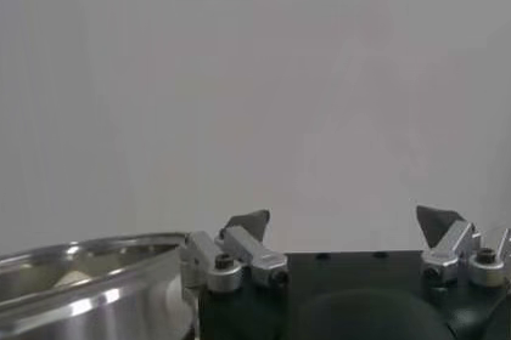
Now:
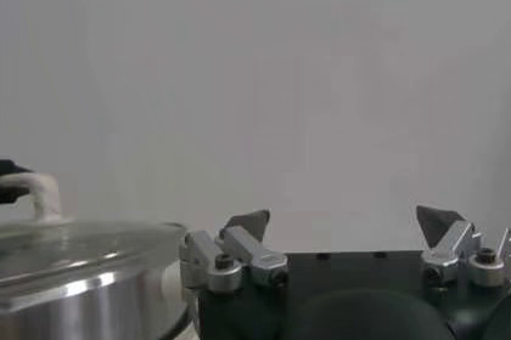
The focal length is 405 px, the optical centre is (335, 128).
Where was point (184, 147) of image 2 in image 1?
[194, 152]
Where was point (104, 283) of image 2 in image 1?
[109, 300]
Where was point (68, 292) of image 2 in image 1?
[73, 311]
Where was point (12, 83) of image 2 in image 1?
[24, 94]
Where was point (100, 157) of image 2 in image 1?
[111, 164]
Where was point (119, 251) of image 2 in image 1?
[123, 268]
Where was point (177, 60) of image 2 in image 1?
[183, 65]
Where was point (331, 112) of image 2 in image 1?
[340, 112]
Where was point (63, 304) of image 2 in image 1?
[69, 323]
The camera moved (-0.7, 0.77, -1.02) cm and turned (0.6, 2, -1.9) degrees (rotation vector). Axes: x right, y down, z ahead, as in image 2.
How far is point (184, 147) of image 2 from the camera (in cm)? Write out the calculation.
Match in image 1: (194, 152)
Lens distortion: small
Corrected for the turn = (194, 152) rotated by (-0.6, -2, 1.9) degrees = (177, 152)
Disparity in x = 177 - 184 = -7 px, too small to triangulate
Depth by eye: about 65.4 cm
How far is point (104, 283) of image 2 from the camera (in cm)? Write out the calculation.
Match in image 1: (109, 300)
Lens distortion: small
Corrected for the turn = (109, 300) rotated by (-0.6, -2, 1.9) degrees = (83, 301)
Disparity in x = 83 - 104 = -21 px
Pixels from centre = 83 - 335 = -252 px
Depth = (focal length * move right - pixels from centre * move ahead) / disparity = (405 * (-0.7) - (-252) * (-1.02)) / (-21) = (-283.5 - 257.04) / (-21) = -540.54 / (-21) = 25.7 cm
